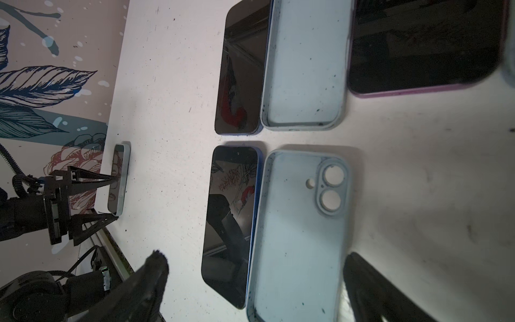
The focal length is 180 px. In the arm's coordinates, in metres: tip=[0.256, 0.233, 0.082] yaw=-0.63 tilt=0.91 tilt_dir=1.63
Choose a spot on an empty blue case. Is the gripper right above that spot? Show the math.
Empty blue case: pixel (301, 237)
Spot straight below the gripper: (307, 237)
Gap right in the picture: about -0.005 m
Gap up in the picture: about 0.000 m
Picture right, in the arm's axes = (cos(yaw), sin(yaw)) = (cos(-0.63), sin(-0.63)) = (0.808, -0.589)
Picture up, in the arm's axes = (-sin(yaw), cos(yaw)) = (0.589, 0.808)
Move = gap right * picture right + gap up * picture up = -0.005 * (0.808, -0.589) + 0.000 * (0.589, 0.808) = (-0.004, 0.003) m
Goal = tip + move = (0.256, 0.233) + (-0.004, 0.003) = (0.252, 0.236) m
Distance to move = sqrt((-0.004)^2 + 0.003^2) = 0.005 m
Lined up (within 0.02 m)? 0.005 < 0.02, so yes
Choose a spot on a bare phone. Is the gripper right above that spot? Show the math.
Bare phone: pixel (231, 223)
Spot straight below the gripper: (307, 237)
Gap right in the picture: about -0.079 m
Gap up in the picture: about 0.005 m
Picture right, in the arm's axes = (cos(yaw), sin(yaw)) = (cos(-0.63), sin(-0.63)) = (0.808, -0.589)
Picture up, in the arm's axes = (-sin(yaw), cos(yaw)) = (0.589, 0.808)
Move = gap right * picture right + gap up * picture up = -0.079 * (0.808, -0.589) + 0.005 * (0.589, 0.808) = (-0.061, 0.051) m
Goal = tip + move = (0.256, 0.233) + (-0.061, 0.051) = (0.195, 0.284) m
Distance to move = sqrt((-0.061)^2 + 0.051^2) = 0.080 m
Lined up (within 0.02 m)? 0.080 >= 0.02, so no
